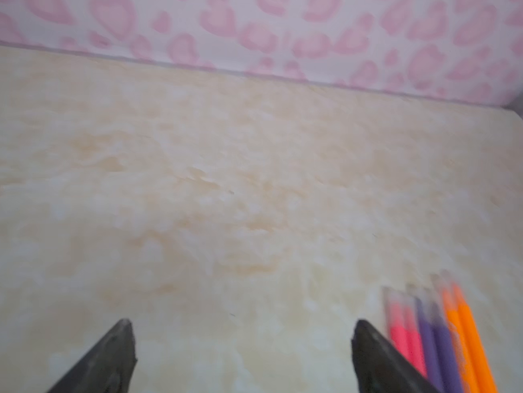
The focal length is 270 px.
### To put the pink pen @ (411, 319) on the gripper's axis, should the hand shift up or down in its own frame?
Down

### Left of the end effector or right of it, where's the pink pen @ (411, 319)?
Right

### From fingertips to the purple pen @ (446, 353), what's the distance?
30.9 centimetres

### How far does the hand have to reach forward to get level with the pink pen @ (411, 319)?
14.2 centimetres

